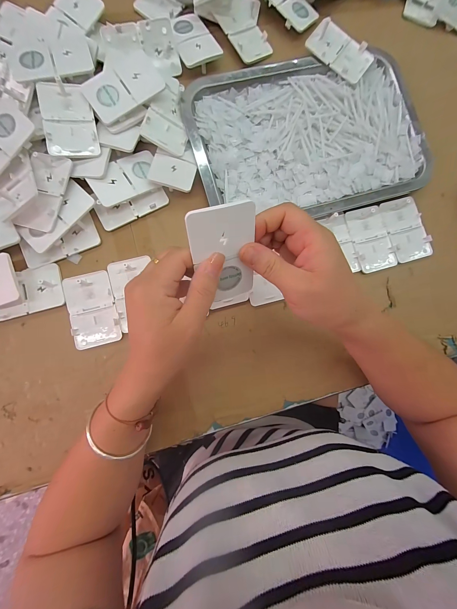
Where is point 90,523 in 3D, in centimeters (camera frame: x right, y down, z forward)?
(-13.0, 20.5, 22.3)

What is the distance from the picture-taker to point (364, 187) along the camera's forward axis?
1.053 feet

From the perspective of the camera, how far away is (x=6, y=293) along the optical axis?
258mm

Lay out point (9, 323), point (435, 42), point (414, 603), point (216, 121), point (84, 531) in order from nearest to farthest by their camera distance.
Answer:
point (414, 603) < point (84, 531) < point (9, 323) < point (216, 121) < point (435, 42)

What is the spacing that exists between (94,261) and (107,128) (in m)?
0.158

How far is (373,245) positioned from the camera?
31.9cm

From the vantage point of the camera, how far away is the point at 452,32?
1.208 feet

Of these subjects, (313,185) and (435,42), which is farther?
(435,42)

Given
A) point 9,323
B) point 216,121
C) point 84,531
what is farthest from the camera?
point 216,121

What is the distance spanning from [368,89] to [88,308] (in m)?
0.468

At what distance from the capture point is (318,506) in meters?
0.184

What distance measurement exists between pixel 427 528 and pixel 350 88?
0.472m

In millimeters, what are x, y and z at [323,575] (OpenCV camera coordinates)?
(62, 178, 157)

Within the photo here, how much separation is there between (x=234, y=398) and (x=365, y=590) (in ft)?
0.568

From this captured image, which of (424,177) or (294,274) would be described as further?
(424,177)

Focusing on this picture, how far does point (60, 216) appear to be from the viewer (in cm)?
27.0

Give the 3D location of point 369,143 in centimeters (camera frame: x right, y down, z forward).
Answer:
(19.2, -22.0, 32.4)

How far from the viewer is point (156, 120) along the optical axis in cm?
28.7

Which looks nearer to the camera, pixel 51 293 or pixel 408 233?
pixel 51 293

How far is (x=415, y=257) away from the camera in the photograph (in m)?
0.325

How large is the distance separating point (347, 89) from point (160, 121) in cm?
25.3

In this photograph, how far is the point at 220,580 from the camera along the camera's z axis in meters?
0.155

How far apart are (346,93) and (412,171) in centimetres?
13.8
